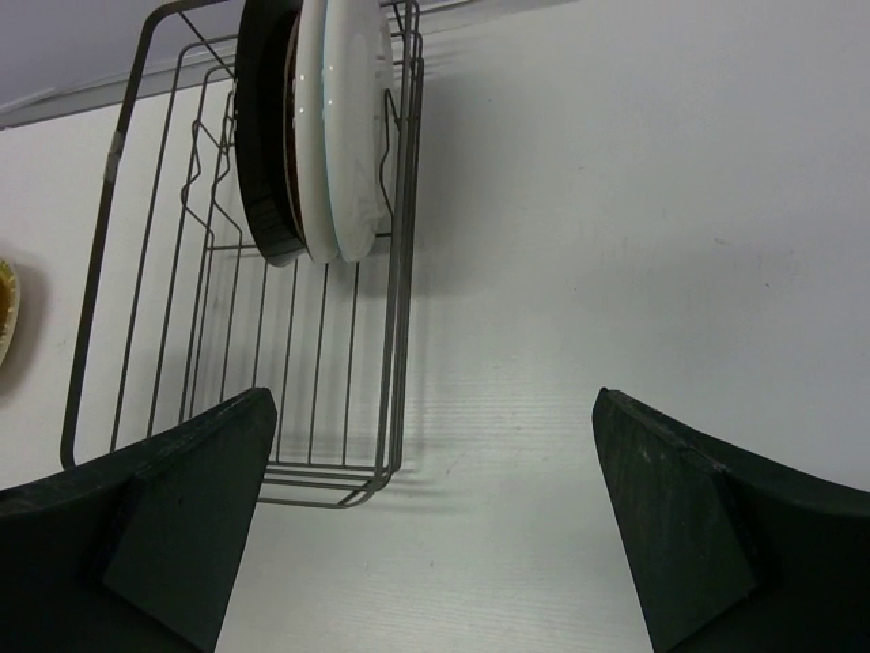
Question: Is the dish rack @ (219, 323) beyond where the jaws end up after a 400 mm advance along their pointing direction? Answer yes or no.
Answer: No

Question: Figure out whether the dish rack @ (219, 323) lies left or right of the hand.
Answer: Left

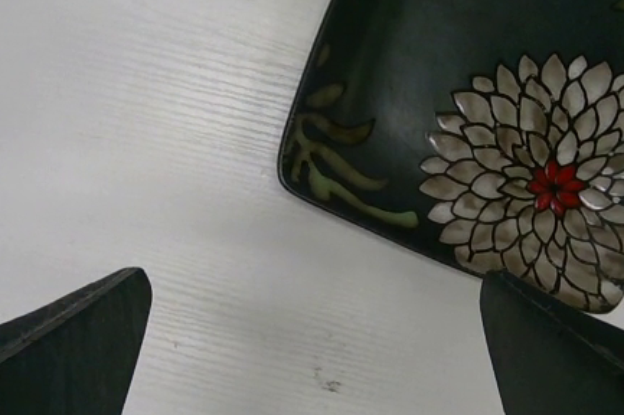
Question: Is the dark square plate @ (525, 41) beyond where the jaws end up after a 100 mm advance along their pointing direction? Answer yes or no.
Answer: Yes

Question: Figure out whether the dark square plate @ (525, 41) lies left or right of the hand.
Answer: Right

